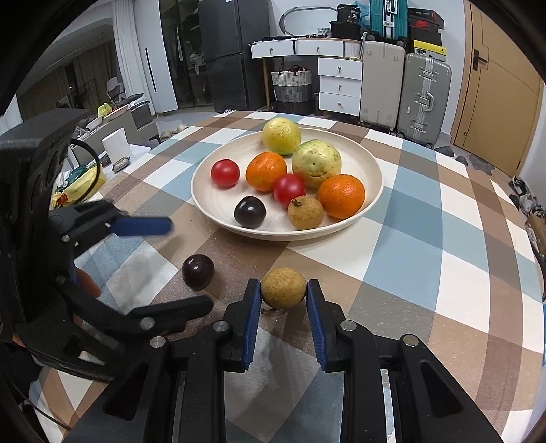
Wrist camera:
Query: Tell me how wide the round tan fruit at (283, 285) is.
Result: Around 0.025 metres
